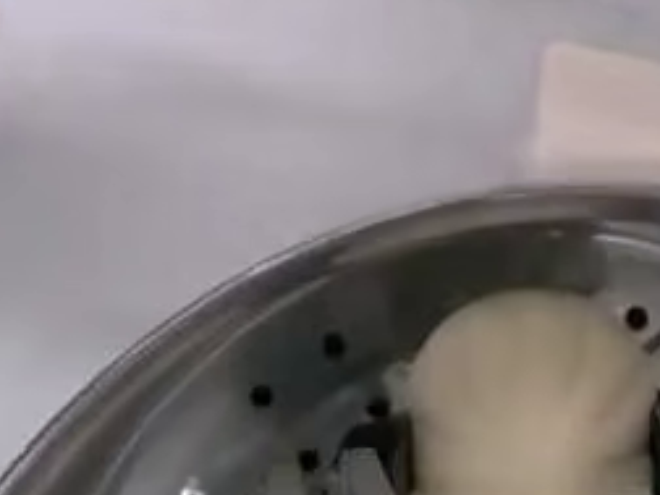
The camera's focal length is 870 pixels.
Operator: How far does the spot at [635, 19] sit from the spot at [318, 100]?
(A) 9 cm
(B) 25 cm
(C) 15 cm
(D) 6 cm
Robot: C
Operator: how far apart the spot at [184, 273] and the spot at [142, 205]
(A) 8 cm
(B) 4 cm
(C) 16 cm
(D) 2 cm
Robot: B
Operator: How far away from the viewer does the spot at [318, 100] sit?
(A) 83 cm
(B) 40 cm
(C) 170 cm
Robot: B
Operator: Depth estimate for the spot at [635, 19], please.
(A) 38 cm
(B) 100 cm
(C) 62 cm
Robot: A
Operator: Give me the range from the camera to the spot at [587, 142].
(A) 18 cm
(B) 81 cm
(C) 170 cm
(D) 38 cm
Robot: D
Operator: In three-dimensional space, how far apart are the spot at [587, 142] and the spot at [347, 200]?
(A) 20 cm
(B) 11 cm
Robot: B
